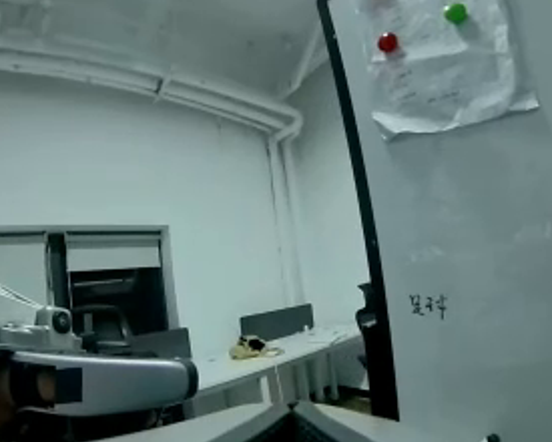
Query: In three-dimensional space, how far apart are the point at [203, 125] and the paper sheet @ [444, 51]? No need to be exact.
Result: 8 ft.
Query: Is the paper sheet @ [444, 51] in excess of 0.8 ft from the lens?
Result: Yes.
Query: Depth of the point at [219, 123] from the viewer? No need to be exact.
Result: 9 ft.
